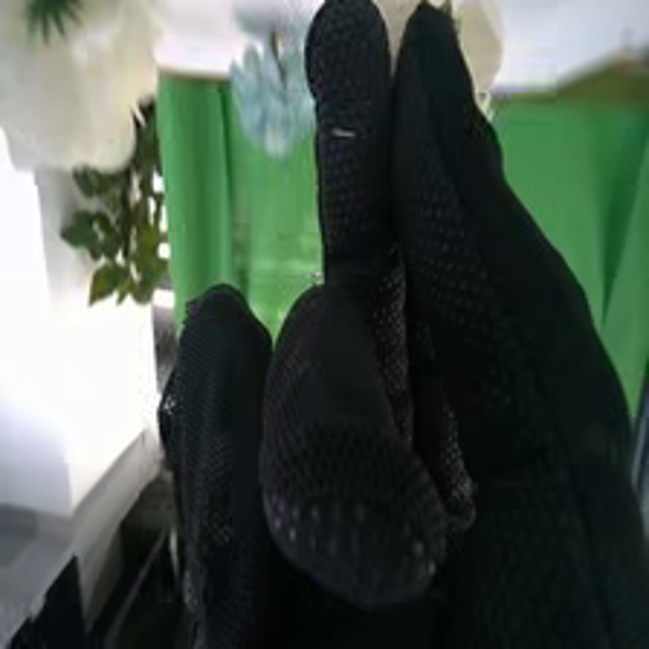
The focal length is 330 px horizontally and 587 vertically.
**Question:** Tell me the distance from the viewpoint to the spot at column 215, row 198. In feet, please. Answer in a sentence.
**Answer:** The range from the camera to the spot at column 215, row 198 is 4.1 feet.

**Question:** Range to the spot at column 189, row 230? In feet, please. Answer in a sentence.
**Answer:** The spot at column 189, row 230 sits 4.1 feet from the camera.

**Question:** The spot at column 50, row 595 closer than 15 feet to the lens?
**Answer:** yes

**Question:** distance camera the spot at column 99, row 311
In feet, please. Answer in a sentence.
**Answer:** In camera coordinates, the spot at column 99, row 311 has a depth of 8.8 feet.

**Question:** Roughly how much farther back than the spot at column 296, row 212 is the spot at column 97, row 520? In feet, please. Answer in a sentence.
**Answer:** Measured from the camera, the spot at column 97, row 520 sits behind the spot at column 296, row 212 by 5.0 feet.

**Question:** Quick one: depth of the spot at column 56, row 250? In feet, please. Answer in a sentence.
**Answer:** Relative to the camera, the spot at column 56, row 250 sits at a depth of 7.7 feet.

